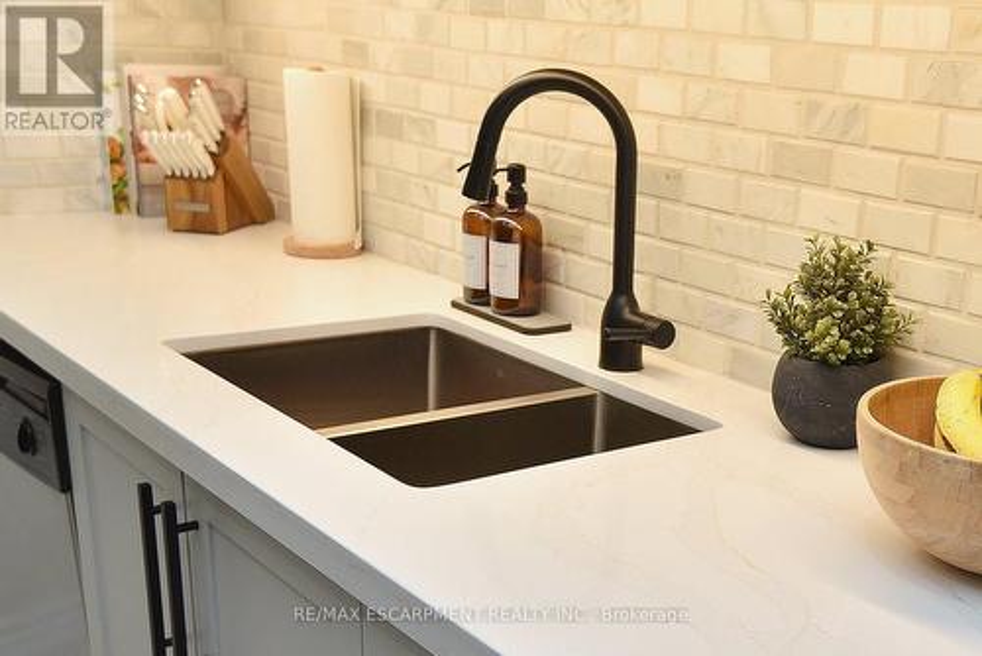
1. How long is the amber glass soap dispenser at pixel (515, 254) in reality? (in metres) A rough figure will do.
0.2 meters
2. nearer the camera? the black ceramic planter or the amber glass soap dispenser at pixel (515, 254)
the black ceramic planter
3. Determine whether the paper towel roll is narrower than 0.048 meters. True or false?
false
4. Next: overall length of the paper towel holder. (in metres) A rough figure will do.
0.3 meters
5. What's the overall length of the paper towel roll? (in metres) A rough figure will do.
0.3 meters
